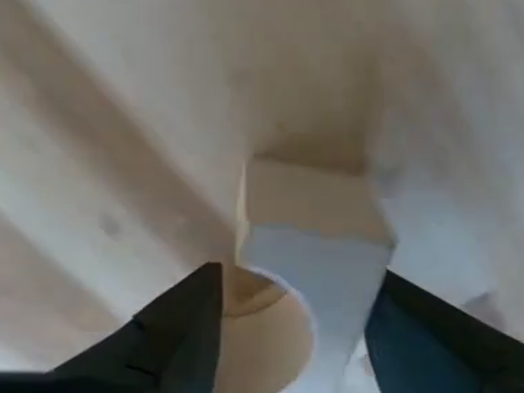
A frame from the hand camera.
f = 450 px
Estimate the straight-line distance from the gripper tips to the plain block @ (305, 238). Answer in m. 0.033 m.
